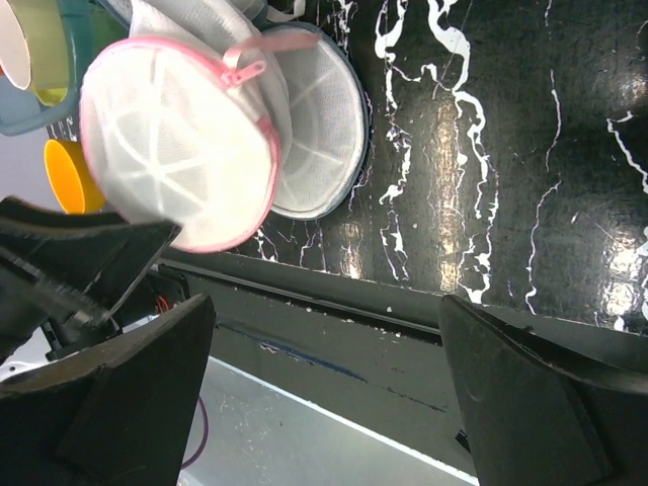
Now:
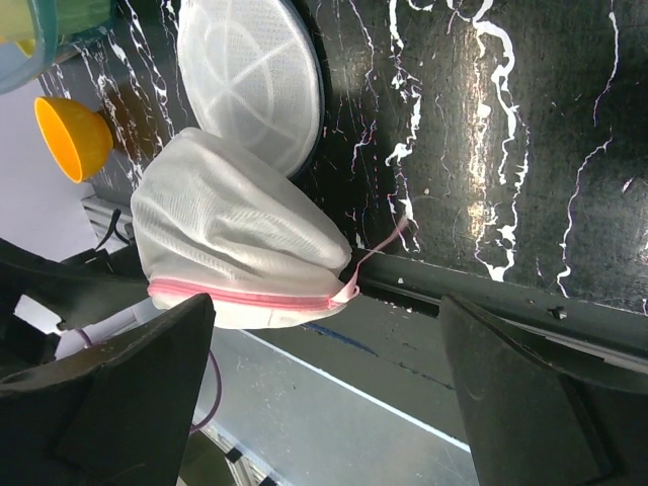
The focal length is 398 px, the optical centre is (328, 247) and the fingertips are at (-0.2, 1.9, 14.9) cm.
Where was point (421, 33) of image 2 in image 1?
[411, 98]
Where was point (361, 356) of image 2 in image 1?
[351, 384]
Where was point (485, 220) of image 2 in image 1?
[464, 249]
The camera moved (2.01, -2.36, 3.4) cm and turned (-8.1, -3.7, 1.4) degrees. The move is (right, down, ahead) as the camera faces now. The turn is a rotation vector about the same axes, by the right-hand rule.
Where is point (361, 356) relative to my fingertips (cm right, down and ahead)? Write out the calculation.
In image 1: (351, 384)
Lens distortion: small
Corrected for the turn = (351, 384) rotated by (8.1, 3.7, -1.4) degrees = (378, 323)
Disparity in y = 323 - 356 = -33 px
Pixels from centre = 323 - 247 = 76 px
Depth = (focal length × move down - pixels from centre × move ahead) / disparity = (398 × (-2.36) - 76 × 3.4) / (-33) = (-939.28 - 258.4) / (-33) = -1197.68 / (-33) = 36.3 cm
Right of the camera ≈ 3.1 cm
Down from the camera ≈ 10.1 cm
Offset = (right, down, depth) - fingertips = (3.1, 10.1, 36.3) - (-0.2, 1.9, 14.9) = (3.3, 8.2, 21.4) cm
Would closing now pinch that exact spot? no
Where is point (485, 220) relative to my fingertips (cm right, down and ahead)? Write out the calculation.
In image 1: (464, 249)
Lens distortion: small
Corrected for the turn = (464, 249) rotated by (8.1, 3.7, -1.4) degrees = (494, 188)
Disparity in y = 188 - 220 = -32 px
Pixels from centre = 188 - 247 = -59 px
Depth = (focal length × move down - pixels from centre × move ahead) / disparity = (398 × (-2.36) - (-59) × 3.4) / (-32) = (-939.28 - (-200.6)) / (-32) = -738.68 / (-32) = 23.1 cm
Right of the camera = (x - centre x) × depth / focal length = (485 - 328) × 23.1 / 398 = 9.1 cm
Down from the camera = (y - centre y) × depth / focal length = (220 - 247) × 23.1 / 398 = -1.6 cm
Offset = (right, down, depth) - fingertips = (9.1, -1.6, 23.1) - (-0.2, 1.9, 14.9) = (9.3, -3.5, 8.2) cm
Would closing now pinch that exact spot? no
